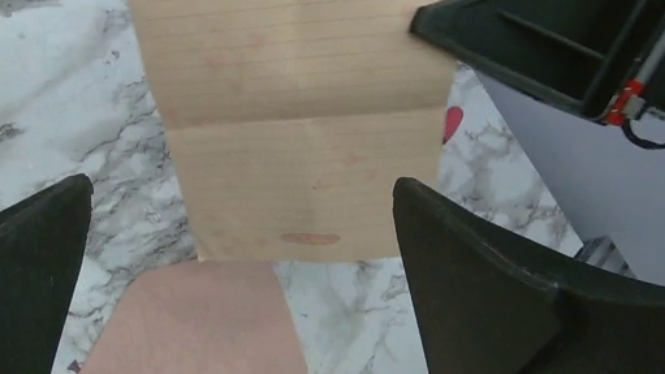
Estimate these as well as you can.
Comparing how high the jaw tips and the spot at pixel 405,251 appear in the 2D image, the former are higher.
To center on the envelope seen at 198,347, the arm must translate left.
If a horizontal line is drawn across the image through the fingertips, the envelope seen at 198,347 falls below it.
